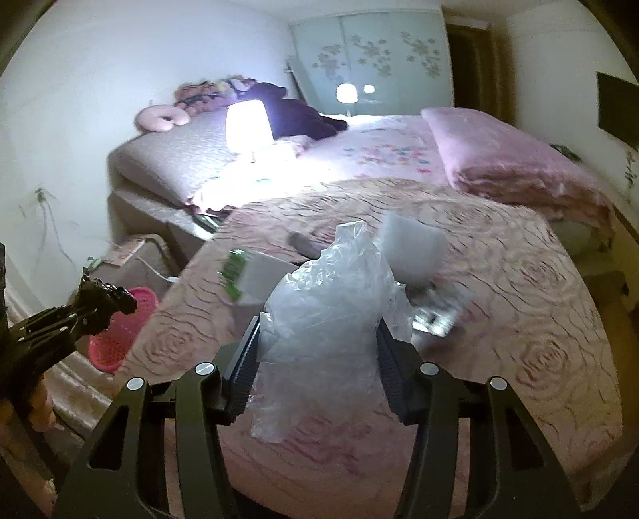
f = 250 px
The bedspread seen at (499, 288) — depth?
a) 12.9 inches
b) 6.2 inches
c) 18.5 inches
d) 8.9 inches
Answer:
d) 8.9 inches
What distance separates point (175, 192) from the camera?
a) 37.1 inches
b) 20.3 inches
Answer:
a) 37.1 inches
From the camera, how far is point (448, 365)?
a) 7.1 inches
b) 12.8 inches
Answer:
a) 7.1 inches
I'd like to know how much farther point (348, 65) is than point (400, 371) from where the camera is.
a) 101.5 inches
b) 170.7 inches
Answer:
a) 101.5 inches
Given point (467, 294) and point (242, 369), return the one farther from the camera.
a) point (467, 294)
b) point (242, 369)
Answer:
a) point (467, 294)
